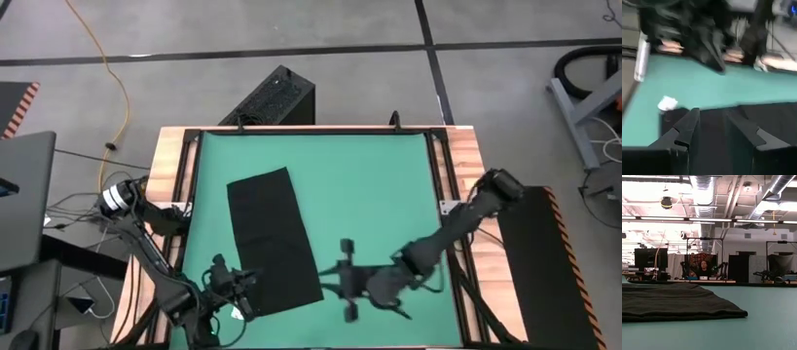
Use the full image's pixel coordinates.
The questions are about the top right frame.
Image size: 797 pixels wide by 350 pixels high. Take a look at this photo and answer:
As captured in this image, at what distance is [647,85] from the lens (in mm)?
425

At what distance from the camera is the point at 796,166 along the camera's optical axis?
0.041 meters

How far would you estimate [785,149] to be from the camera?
4.6 centimetres

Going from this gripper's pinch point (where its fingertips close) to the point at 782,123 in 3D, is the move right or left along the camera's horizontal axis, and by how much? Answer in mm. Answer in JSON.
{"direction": "right", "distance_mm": 190}

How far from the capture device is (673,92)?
1.404 ft

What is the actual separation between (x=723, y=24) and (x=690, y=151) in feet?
0.734

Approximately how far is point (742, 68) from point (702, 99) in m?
0.231

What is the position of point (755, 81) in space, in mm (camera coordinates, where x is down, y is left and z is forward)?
(-22, -152, 547)

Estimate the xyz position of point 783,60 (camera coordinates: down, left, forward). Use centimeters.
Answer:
(-10.9, -30.3, 67.3)

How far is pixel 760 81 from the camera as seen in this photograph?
553mm

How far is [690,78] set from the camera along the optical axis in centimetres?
48.5

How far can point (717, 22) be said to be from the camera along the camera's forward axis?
0.244m

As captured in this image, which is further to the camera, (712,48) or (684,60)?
(684,60)

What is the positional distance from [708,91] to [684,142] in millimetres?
399

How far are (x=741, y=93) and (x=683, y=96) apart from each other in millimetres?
178

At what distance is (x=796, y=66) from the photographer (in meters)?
0.670

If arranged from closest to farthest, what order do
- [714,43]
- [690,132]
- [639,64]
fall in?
[690,132], [714,43], [639,64]

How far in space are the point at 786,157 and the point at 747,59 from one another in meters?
0.582

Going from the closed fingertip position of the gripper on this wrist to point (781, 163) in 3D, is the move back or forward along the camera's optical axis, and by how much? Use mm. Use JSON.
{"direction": "back", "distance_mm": 62}

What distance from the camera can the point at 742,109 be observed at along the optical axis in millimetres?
436

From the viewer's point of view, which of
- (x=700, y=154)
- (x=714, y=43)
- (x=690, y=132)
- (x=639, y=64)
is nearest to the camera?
(x=690, y=132)

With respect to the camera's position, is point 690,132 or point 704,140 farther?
point 704,140

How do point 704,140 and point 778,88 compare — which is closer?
point 704,140

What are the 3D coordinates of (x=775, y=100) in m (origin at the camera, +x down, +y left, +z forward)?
(0.039, -0.200, 0.496)

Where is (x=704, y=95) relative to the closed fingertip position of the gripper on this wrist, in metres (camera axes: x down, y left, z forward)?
(0.004, 0.015, 0.335)

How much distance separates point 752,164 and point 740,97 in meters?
0.412

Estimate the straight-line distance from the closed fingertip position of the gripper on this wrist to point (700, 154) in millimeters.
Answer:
238
